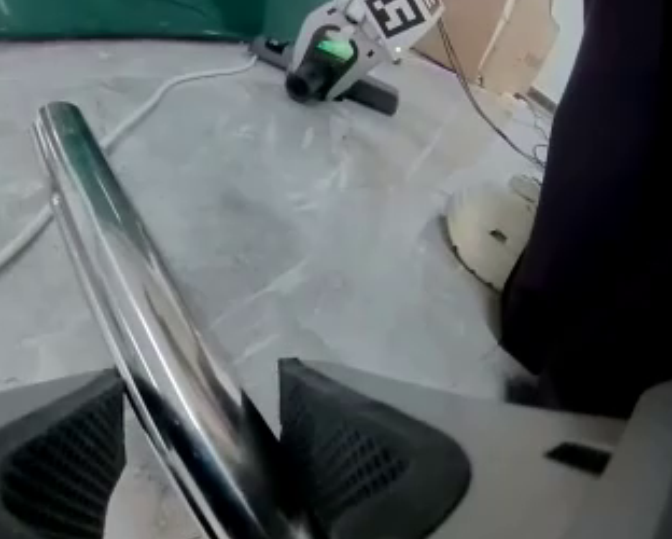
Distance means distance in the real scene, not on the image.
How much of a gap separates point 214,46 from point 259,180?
348mm

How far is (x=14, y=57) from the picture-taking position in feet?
0.67

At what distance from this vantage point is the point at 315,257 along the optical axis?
0.753 feet

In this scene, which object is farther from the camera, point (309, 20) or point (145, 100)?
point (309, 20)

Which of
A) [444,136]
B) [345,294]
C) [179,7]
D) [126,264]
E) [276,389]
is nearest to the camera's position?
[126,264]

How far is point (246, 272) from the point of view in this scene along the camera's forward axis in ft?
0.64

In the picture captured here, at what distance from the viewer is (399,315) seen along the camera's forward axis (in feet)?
0.77

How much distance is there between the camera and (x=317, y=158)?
317mm

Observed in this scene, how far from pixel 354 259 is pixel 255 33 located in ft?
1.51

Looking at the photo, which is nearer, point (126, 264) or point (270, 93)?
point (126, 264)

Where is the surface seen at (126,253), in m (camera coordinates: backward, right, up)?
(-0.102, -0.075, 0.004)

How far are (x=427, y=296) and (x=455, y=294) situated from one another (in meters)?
0.03

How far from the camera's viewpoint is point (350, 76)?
40.1 cm

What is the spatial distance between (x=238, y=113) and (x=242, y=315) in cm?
23.9

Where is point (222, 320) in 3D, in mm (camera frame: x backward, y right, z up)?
(-167, -58, -28)

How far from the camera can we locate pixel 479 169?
512mm

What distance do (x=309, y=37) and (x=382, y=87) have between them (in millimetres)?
159

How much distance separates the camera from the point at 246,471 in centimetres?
9.2

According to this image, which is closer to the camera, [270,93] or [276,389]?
[276,389]

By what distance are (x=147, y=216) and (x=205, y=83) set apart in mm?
244

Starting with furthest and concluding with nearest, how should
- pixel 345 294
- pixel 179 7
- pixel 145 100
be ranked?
pixel 179 7 → pixel 145 100 → pixel 345 294

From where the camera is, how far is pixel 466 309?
275mm

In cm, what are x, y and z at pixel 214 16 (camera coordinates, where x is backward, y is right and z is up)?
(-38.3, -15.7, 38.8)
